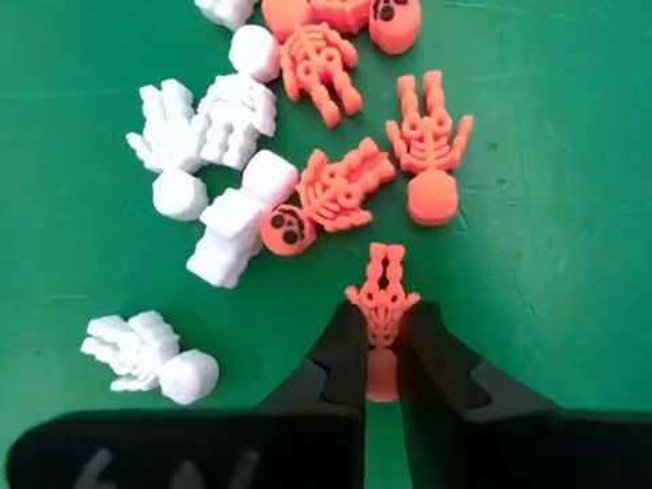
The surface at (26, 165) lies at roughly 12.6cm from the camera.
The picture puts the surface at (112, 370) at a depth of 12.0cm.
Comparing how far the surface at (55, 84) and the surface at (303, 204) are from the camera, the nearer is the surface at (303, 204).
